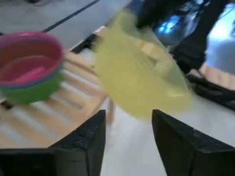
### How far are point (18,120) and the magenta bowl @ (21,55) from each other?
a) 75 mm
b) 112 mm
b

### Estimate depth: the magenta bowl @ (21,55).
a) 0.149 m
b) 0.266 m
b

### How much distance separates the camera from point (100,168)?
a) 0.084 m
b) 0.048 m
a

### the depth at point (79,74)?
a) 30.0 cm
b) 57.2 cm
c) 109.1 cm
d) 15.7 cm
a

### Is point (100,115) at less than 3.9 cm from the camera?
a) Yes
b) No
b

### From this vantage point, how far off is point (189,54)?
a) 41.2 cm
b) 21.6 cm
a

